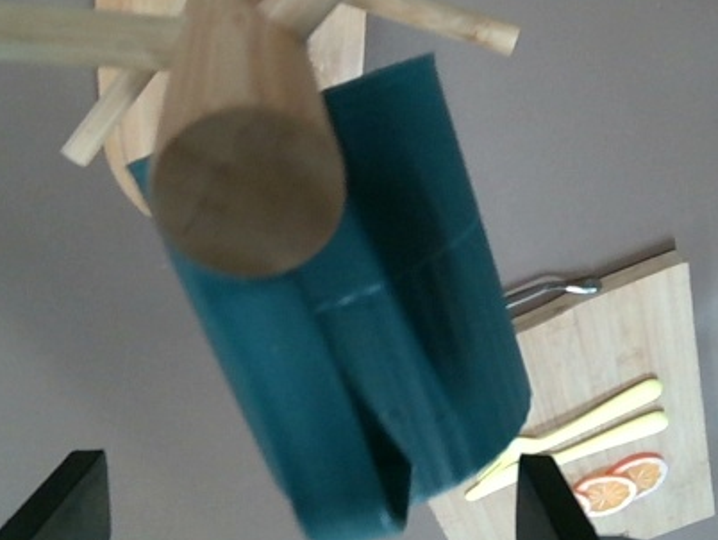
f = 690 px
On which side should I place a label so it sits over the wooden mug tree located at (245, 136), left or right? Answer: left
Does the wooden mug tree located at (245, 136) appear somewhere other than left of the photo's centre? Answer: no
